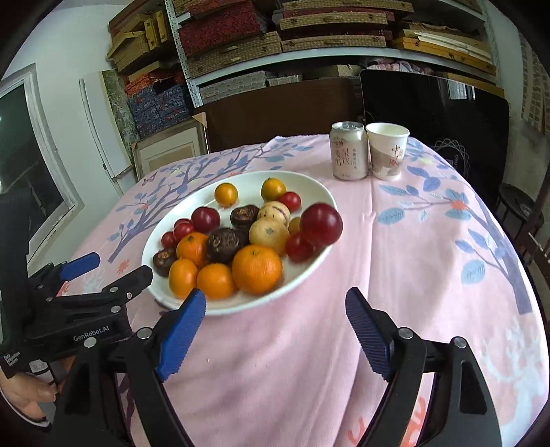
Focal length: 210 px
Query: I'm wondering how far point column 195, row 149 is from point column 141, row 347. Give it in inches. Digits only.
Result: 49.1
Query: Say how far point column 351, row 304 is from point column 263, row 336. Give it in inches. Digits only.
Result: 3.9
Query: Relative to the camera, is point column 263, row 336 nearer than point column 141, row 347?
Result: No
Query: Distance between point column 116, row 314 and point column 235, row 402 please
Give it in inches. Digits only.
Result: 4.5
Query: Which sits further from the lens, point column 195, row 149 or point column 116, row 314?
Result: point column 195, row 149
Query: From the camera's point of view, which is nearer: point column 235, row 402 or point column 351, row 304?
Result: point column 351, row 304
